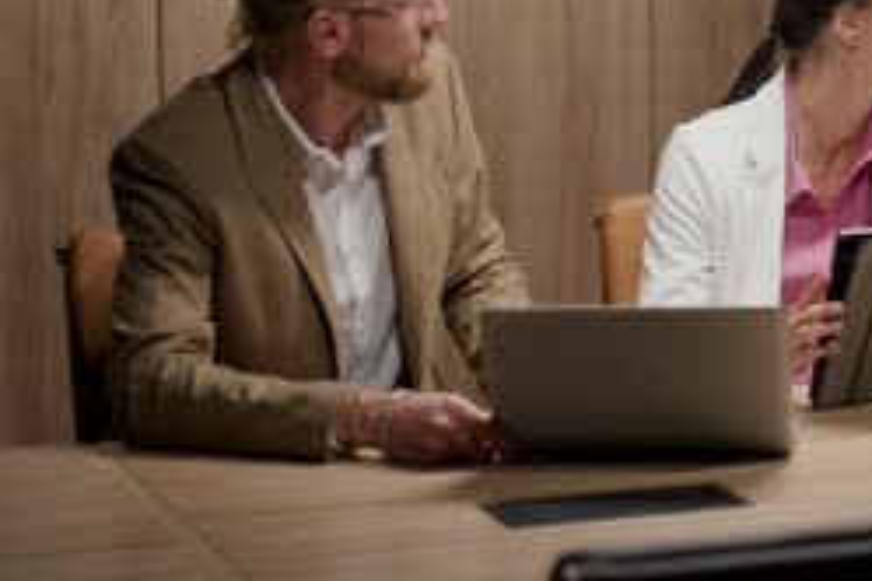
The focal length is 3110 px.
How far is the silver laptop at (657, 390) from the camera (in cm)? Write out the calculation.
Opposite edges: (480, 381), (792, 381)
Real span ~ 38.5 cm
Apparent span = 792 - 480 = 312 px
Distance = focal length * real span / apparent span = 3110 * 38.5 / 312 = 383.8 cm
